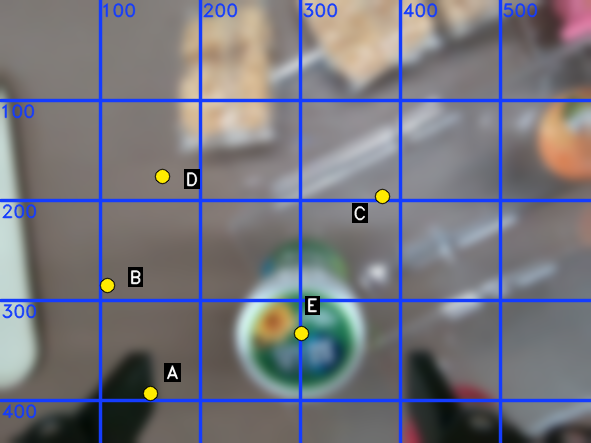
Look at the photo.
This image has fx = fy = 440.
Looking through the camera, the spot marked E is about 18.5 centimetres away.
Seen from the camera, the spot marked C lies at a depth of 34.1 centimetres.
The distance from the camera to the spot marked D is 35.0 centimetres.
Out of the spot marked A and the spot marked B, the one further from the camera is the spot marked B.
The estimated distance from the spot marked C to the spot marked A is 24.1 centimetres.
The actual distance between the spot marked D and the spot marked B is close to 10.3 centimetres.
